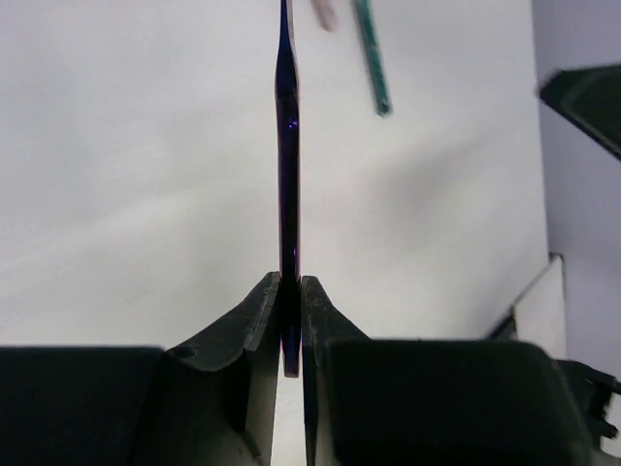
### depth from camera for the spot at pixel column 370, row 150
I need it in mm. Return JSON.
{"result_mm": 340}

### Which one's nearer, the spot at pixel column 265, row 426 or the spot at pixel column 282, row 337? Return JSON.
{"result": "spot at pixel column 265, row 426"}

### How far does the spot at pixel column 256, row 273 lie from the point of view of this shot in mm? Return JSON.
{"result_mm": 279}

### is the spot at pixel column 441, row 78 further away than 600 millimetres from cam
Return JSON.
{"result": false}

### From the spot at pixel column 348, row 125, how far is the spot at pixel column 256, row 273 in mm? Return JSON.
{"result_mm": 148}

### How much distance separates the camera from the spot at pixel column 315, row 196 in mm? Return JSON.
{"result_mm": 306}

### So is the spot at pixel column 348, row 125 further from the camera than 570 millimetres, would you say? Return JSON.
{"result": false}

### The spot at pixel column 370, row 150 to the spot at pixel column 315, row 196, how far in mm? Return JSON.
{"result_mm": 75}

